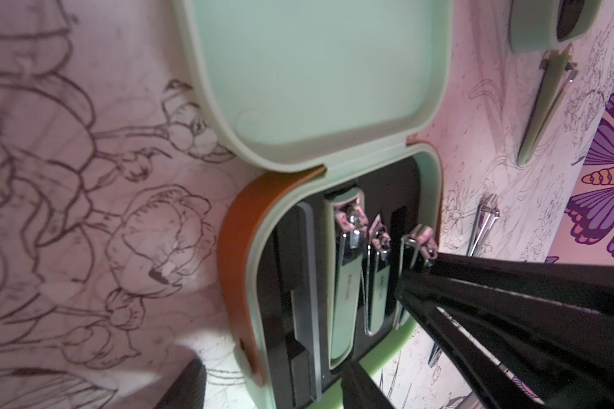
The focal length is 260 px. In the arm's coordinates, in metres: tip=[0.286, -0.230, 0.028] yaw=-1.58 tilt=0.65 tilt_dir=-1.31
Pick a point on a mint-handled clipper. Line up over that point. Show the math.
Mint-handled clipper: at (347, 215)
Going straight down, the gripper lands at: (272, 371)
Error right in the picture: about 0.029 m
Error up in the picture: about 0.053 m
Picture right, in the arm's axes = (cos(yaw), sin(yaw)) = (cos(-1.58), sin(-1.58)) = (-0.009, -1.000)
Picture up, in the arm's axes = (-sin(yaw), cos(yaw)) = (1.000, -0.009)
Move = error right * picture right + error up * picture up = 0.029 * (-0.009, -1.000) + 0.053 * (1.000, -0.009) = (0.053, -0.029) m
Goal = tip + move = (0.286, -0.230) + (0.053, -0.029) = (0.339, -0.259) m
Distance to move = sqrt(0.053^2 + (-0.029)^2) = 0.060 m
Already lined up (within 0.02 m)? 0.060 >= 0.02, so no
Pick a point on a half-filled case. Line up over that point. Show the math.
Half-filled case: at (321, 76)
Going straight down, the gripper lands at: (272, 371)
Error right in the picture: about 0.017 m
Error up in the picture: about 0.093 m
Picture right, in the arm's axes = (cos(yaw), sin(yaw)) = (cos(-1.58), sin(-1.58)) = (-0.009, -1.000)
Picture up, in the arm's axes = (-sin(yaw), cos(yaw)) = (1.000, -0.009)
Move = error right * picture right + error up * picture up = 0.017 * (-0.009, -1.000) + 0.093 * (1.000, -0.009) = (0.093, -0.018) m
Goal = tip + move = (0.286, -0.230) + (0.093, -0.018) = (0.379, -0.248) m
Distance to move = sqrt(0.093^2 + (-0.018)^2) = 0.095 m
Already lined up (within 0.02 m)? 0.095 >= 0.02, so no
